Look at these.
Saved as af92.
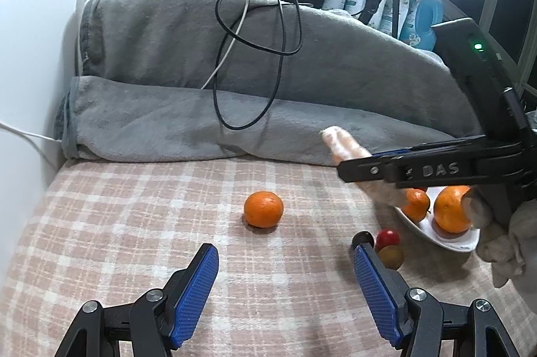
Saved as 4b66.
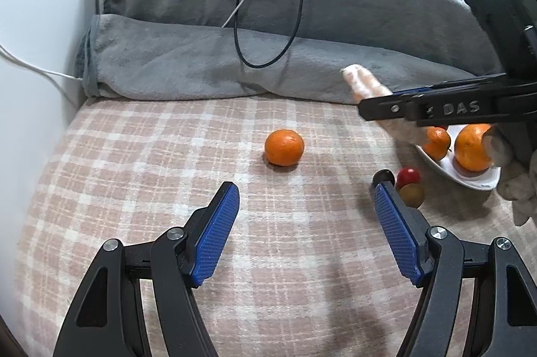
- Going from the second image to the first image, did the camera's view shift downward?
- no
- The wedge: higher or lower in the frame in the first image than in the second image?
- lower
